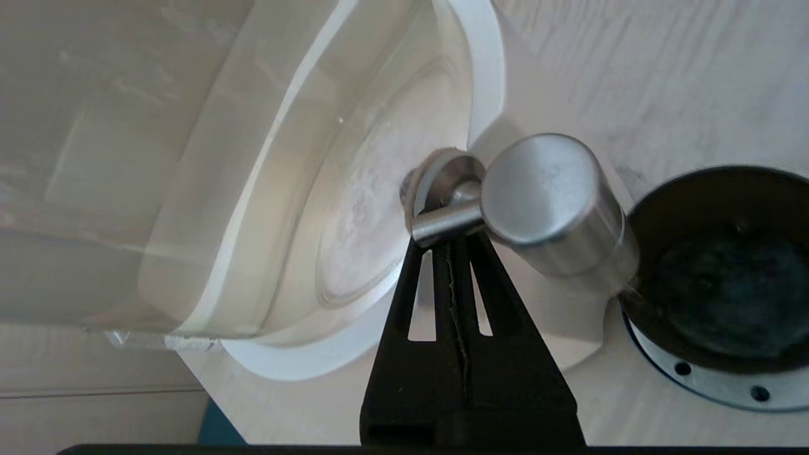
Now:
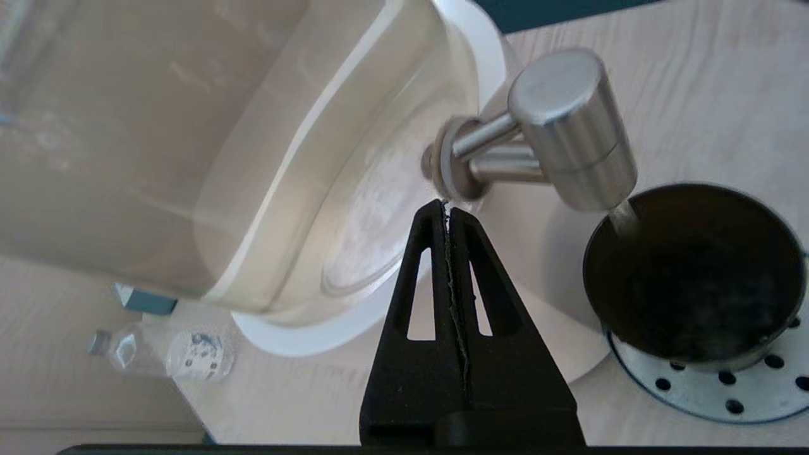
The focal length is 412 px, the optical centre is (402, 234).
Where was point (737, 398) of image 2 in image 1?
[764, 386]
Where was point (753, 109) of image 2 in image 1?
[793, 63]
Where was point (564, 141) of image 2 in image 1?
moved
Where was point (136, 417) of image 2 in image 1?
[141, 381]
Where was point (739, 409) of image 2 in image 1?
[765, 397]
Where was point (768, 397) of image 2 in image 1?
[800, 387]
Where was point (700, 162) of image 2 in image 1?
[728, 123]
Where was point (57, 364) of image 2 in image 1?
[57, 333]
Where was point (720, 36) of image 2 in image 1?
out of view
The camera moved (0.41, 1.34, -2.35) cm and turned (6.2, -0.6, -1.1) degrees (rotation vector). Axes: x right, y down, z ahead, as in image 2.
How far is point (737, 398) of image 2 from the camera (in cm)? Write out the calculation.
Match in image 1: (764, 386)
Lens distortion: small
Without the rotation = (764, 386) rotated by (-6.2, 0.6, 1.1) degrees = (786, 448)
Parallax in y = 448 - 398 = 50 px
Pixels from centre = 448 - 234 = 214 px
Depth = (focal length × move down - pixels from centre × move ahead) / parallax = (412 × 1.34 - 214 × (-2.35)) / 50 = (552.08 - (-502.9)) / 50 = 1054.98 / 50 = 21.1 cm
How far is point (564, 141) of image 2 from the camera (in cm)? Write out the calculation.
Match in image 1: it moved, so can't triangulate
Estimated depth ≈ 10.4 cm
